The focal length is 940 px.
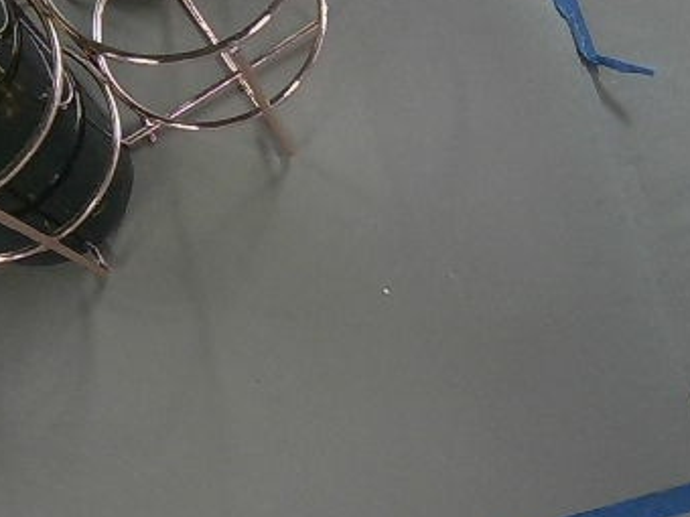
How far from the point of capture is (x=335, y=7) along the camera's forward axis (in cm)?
40.5

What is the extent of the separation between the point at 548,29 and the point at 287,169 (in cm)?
12.7

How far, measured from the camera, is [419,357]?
37.0cm

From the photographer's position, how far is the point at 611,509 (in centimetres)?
35.3

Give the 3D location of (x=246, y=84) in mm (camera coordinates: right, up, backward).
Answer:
(-42, 74, -396)

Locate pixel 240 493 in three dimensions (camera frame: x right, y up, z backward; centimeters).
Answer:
(-3.9, -8.8, -36.4)

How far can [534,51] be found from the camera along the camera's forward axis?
0.39 m

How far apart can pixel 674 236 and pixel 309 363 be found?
0.15 m

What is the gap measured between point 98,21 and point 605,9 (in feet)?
0.69

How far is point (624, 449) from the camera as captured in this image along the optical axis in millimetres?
357

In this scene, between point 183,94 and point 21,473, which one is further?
point 183,94

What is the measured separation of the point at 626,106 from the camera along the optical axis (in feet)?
1.27

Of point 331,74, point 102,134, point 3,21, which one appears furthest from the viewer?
point 331,74

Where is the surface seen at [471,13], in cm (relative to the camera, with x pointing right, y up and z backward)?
(5.5, 10.6, -39.9)

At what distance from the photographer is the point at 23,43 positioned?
279mm

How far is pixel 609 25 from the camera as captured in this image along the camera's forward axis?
1.293ft

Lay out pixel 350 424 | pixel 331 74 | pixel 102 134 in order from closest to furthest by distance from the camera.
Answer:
pixel 102 134
pixel 350 424
pixel 331 74

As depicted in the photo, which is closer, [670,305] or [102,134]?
[102,134]

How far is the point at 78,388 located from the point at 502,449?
0.17 m

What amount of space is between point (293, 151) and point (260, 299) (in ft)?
0.21

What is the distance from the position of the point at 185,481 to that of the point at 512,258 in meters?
0.15

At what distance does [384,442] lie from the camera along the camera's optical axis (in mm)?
364

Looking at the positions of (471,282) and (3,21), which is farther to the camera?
(471,282)
